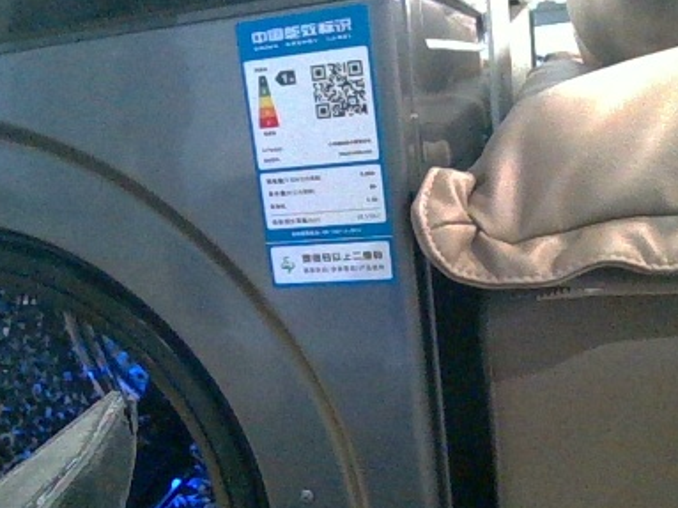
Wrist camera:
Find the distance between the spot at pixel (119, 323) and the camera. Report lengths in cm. Approximately 41.6 cm.
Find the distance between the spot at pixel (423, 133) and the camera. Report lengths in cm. Approximately 36.9 cm.
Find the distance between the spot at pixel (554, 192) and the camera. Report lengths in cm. Approximately 33.3 cm.
